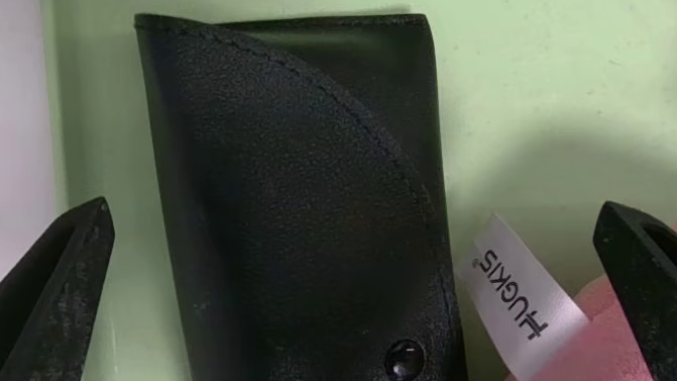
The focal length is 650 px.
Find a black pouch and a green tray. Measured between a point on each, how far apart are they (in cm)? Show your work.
Black pouch: at (295, 132), depth ≈ 14.2 cm
Green tray: at (658, 6), depth ≈ 17.5 cm
Gap in the image plane ≈ 10.6 cm
Depth gap = 17.5 - 14.2 = 3.3 cm
Straight-line distance = √(gap in the image plane² + depth gap²) = √(10.6² + 3.3²) = 11.1 cm
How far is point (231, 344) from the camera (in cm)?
15.0
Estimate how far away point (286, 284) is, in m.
0.146
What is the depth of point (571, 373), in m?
0.134
